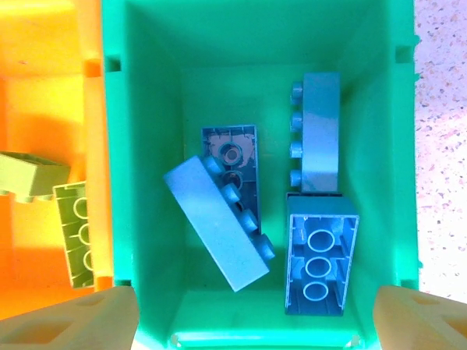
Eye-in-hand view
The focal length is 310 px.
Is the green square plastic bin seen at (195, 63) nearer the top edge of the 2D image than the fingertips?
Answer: yes
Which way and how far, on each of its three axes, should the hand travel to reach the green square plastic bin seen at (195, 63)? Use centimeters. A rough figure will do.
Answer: 3 centimeters to the left / 6 centimeters up / 13 centimeters forward
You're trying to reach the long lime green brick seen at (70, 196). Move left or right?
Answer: left
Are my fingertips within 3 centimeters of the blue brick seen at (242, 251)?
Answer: no
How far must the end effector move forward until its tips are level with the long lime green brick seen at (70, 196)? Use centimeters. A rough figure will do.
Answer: 9 centimeters
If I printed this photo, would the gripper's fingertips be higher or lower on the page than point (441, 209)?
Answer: lower
